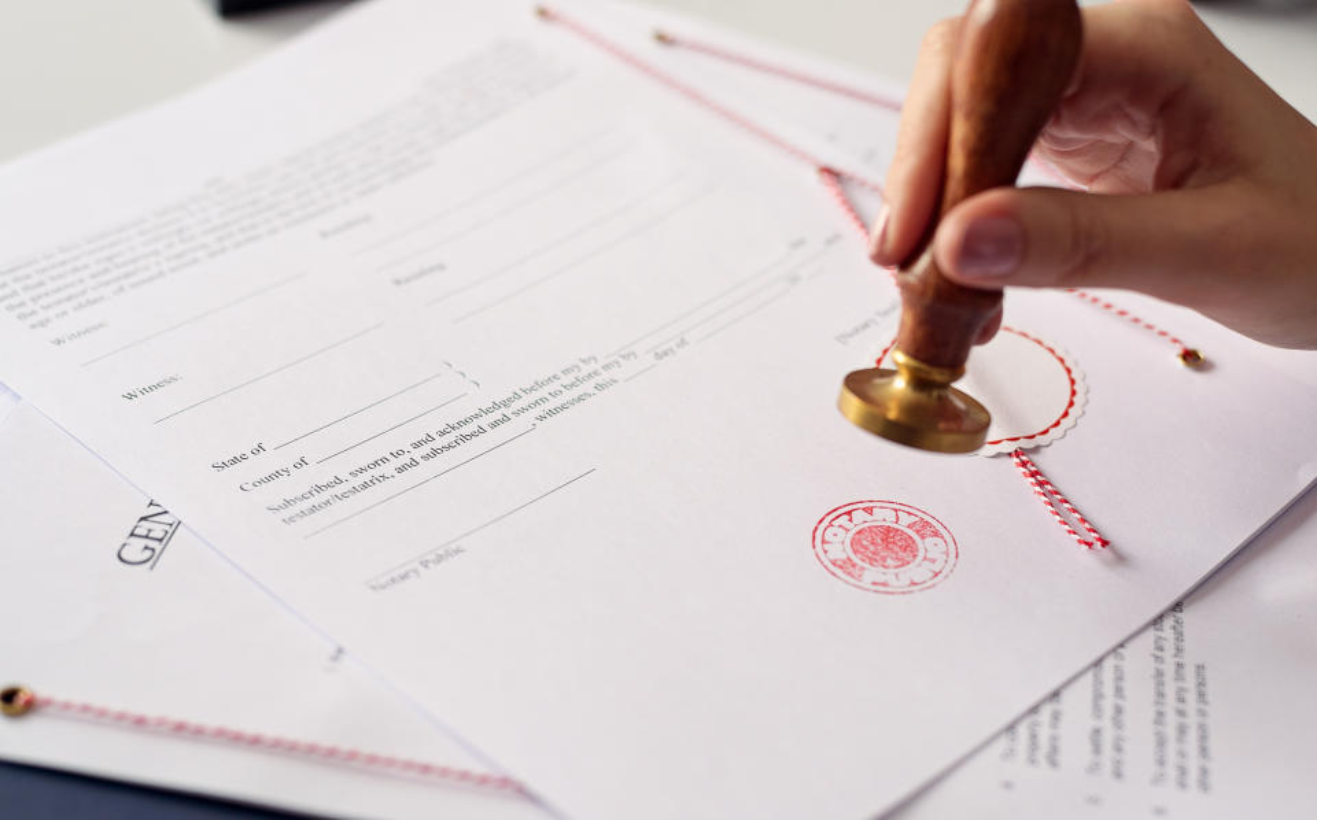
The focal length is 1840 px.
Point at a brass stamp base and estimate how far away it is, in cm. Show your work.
Location: (915, 406)
Endpoints: (841, 386), (987, 428)
Size in pixels = sqrt((987 - 841)^2 + (428 - 386)^2) = 152 px
Real size: about 3.0 cm
Distance = focal length * real size / size in pixels = 1840 * 3.0 / 152 = 36.3 cm
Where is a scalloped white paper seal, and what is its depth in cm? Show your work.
Location: (1024, 391)
Endpoints: (996, 336), (1051, 440)
Size in pixels = sqrt((1051 - 996)^2 + (440 - 336)^2) = 118 px
Real size: about 2.7 cm
Distance = focal length * real size / size in pixels = 1840 * 2.7 / 118 = 42.1 cm
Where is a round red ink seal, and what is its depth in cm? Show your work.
Location: (885, 546)
Endpoints: (814, 536), (958, 557)
Size in pixels = sqrt((958 - 814)^2 + (557 - 536)^2) = 146 px
Real size: about 3.1 cm
Distance = focal length * real size / size in pixels = 1840 * 3.1 / 146 = 39.1 cm
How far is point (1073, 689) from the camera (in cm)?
36.4
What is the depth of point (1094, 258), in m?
0.363
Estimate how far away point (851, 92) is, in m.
0.540
